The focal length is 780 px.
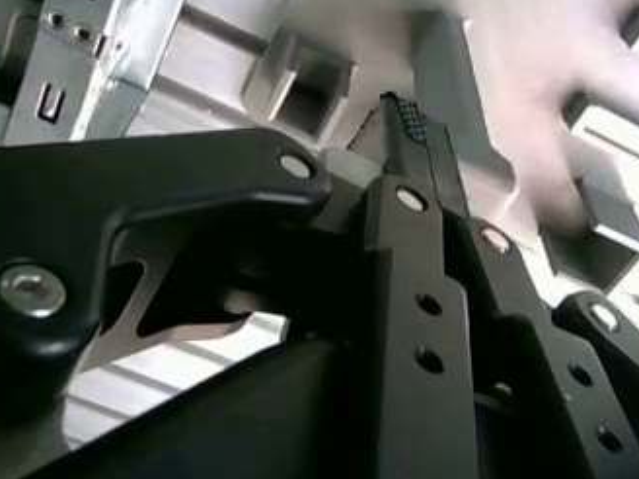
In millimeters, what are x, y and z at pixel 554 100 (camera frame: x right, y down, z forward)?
(112, -67, 363)

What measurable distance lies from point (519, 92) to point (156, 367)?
28.0cm

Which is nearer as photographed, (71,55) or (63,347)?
(63,347)

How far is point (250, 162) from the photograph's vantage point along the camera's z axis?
0.11 metres

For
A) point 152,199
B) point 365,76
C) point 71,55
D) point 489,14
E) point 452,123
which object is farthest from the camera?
point 365,76

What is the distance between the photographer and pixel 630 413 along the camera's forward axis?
0.357 ft

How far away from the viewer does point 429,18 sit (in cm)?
34.5

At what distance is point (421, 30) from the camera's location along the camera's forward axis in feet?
1.14

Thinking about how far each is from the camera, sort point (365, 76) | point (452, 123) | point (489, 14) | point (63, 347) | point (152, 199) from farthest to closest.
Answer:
point (365, 76) > point (489, 14) > point (452, 123) > point (152, 199) > point (63, 347)

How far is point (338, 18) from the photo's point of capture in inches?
13.75

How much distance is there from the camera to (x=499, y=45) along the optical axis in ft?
1.15

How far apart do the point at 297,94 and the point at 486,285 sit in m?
0.25

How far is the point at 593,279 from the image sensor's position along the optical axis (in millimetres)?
387

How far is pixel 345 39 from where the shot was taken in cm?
35.4

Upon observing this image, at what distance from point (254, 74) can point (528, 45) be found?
130 millimetres

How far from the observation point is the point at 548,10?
1.108 ft

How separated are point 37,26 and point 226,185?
12.3 centimetres

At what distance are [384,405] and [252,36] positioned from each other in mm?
310

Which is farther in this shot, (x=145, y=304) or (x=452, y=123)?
(x=452, y=123)

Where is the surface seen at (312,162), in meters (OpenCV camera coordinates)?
(-0.001, -0.012, 0.120)

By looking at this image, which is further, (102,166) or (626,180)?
(626,180)

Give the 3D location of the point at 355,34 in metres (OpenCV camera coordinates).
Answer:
(0.017, -0.095, 0.353)
